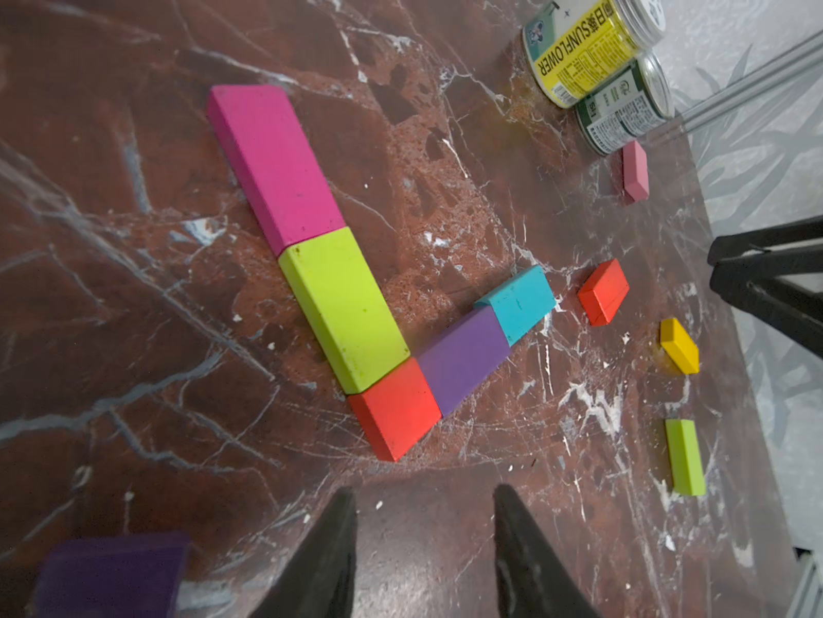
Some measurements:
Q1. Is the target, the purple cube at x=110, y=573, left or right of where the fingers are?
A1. That's left.

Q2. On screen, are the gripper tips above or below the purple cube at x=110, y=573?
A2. In the image, the gripper tips are above the purple cube at x=110, y=573.

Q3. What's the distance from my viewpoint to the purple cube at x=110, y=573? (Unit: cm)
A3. The purple cube at x=110, y=573 sits about 8.6 centimeters away.

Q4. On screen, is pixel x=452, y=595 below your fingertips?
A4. Yes.

